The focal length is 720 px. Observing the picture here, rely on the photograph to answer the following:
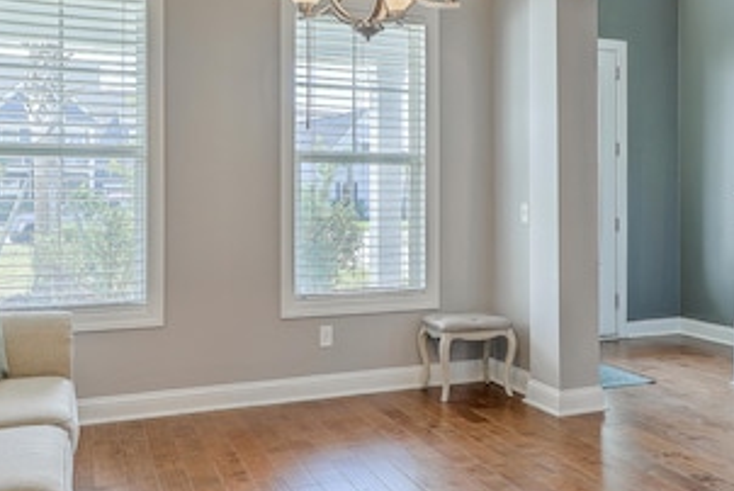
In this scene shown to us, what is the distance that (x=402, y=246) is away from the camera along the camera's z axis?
4.72m

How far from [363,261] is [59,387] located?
2230 millimetres

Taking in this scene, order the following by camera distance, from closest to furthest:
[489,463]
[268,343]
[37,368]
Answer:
[37,368] < [489,463] < [268,343]

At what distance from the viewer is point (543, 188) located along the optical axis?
4.38 metres

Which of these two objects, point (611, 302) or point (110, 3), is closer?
point (110, 3)

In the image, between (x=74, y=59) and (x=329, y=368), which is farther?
(x=329, y=368)

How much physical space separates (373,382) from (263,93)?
1946 mm

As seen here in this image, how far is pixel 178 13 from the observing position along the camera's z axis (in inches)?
160

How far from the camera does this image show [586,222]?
432 centimetres

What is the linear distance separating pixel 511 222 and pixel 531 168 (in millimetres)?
425

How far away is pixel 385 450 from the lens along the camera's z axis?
11.9ft

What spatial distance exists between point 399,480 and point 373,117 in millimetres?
2282

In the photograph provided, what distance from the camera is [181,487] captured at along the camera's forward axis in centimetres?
316

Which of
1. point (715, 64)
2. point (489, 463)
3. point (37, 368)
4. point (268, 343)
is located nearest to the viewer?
point (37, 368)

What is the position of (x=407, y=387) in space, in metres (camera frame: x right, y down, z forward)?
(0.26, 0.92, 4.76)

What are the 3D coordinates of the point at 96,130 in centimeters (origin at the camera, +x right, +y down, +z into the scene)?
(-150, -64, 394)

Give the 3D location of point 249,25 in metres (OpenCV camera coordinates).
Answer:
(-0.70, -1.31, 4.23)

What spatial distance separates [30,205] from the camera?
3839 millimetres

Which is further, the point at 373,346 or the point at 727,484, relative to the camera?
the point at 373,346

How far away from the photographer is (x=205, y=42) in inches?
163

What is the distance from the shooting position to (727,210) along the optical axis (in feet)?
20.8

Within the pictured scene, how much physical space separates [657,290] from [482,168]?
2790mm

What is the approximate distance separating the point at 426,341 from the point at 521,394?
0.68 m
